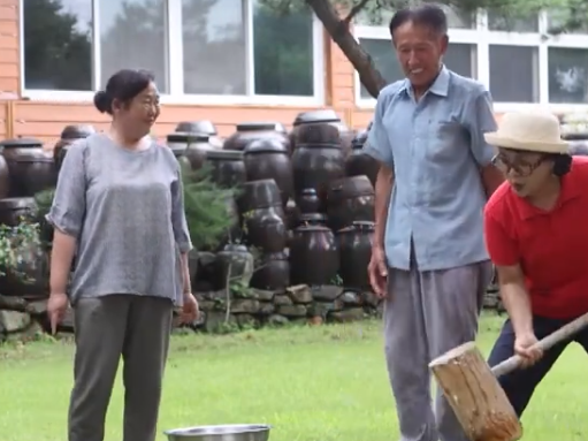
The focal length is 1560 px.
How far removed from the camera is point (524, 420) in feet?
29.6

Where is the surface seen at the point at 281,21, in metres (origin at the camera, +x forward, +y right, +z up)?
(19.30, -0.16, 2.45)

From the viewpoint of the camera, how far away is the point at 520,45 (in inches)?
852

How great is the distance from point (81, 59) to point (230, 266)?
4.02 meters

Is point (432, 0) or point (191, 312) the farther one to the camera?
point (432, 0)

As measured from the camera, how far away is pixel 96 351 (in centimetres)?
628

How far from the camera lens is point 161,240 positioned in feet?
20.8

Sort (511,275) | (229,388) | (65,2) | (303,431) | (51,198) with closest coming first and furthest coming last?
(511,275) → (303,431) → (229,388) → (51,198) → (65,2)

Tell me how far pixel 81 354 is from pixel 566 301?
2.06 meters

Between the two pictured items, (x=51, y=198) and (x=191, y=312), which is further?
(x=51, y=198)

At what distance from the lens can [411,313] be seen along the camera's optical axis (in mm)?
6439

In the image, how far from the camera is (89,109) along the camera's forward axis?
17.6 metres

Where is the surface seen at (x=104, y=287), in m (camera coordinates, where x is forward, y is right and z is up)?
(6.24, -0.76, -0.27)

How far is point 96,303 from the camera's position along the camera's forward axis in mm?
6255

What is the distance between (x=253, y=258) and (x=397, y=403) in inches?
363

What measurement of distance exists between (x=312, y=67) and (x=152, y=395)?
43.9 feet

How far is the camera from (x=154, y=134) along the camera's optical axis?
18101 millimetres

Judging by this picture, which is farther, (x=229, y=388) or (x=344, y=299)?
(x=344, y=299)

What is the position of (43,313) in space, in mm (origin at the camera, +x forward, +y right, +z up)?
(14764, -2394, -890)

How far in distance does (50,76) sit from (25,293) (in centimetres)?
396

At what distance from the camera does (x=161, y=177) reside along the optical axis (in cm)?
639

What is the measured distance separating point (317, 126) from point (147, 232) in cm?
1037

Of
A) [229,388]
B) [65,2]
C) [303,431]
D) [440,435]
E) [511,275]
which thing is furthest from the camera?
[65,2]
